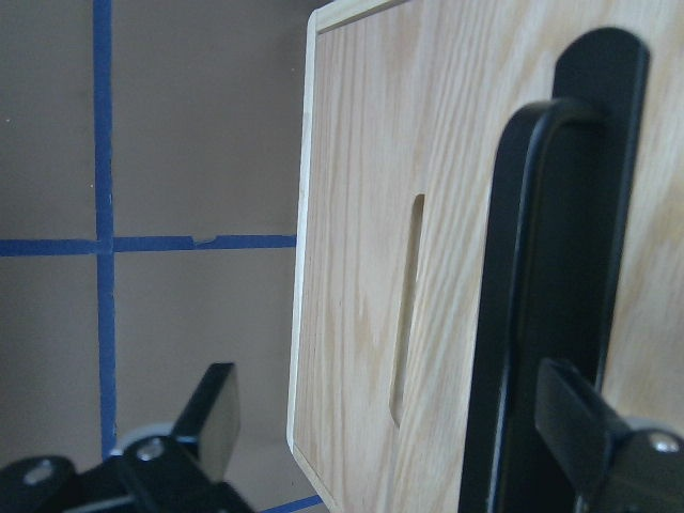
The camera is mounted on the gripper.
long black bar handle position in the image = x=498, y=310
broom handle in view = 0
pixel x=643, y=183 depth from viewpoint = 15 centimeters
